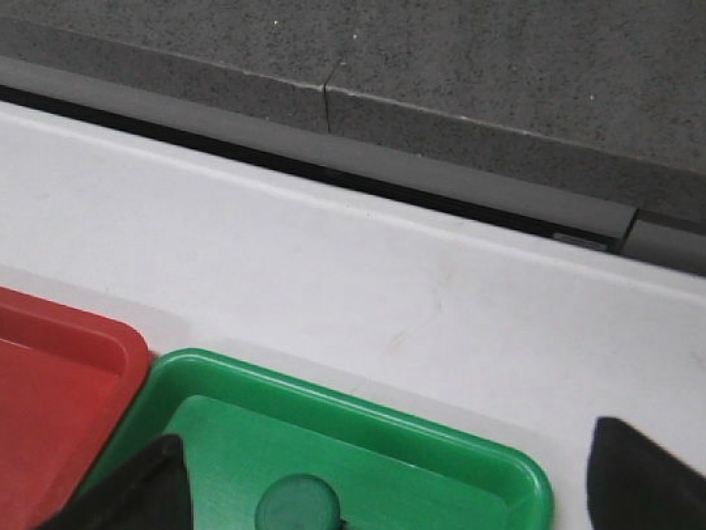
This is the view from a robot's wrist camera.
Query: How far must you still advance to be level with the green button? I need it in inches.
Result: 5.4 inches
Query: hmm, the green button... left of my hand or right?
Result: left
Query: How far vertically does the green button sit from the gripper's forward line, in the gripper's own frame? I need it in inches.
Result: down 4.7 inches
